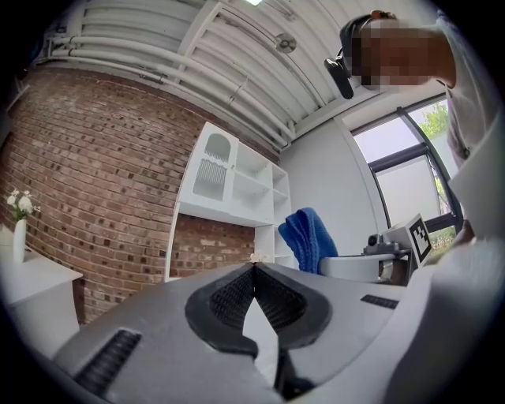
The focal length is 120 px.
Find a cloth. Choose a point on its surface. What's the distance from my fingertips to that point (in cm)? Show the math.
Where the fingertips would meet: pixel (260, 256), depth ≈ 11.0 cm
Cloth: pixel (308, 237), depth ≈ 12.8 cm
Forward = object depth − fingertip depth = 12.8 − 11.0 = 1.8 cm
Right of the fingertips ≈ 5.7 cm
Down from the fingertips ≈ -1.2 cm
Straight-line distance = √(forward² + right² + down²) = √(1.8² + 5.7² + (-1.2)²) = 6.1 cm
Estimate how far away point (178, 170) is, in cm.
86.5
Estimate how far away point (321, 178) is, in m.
1.304
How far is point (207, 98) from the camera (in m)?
1.075
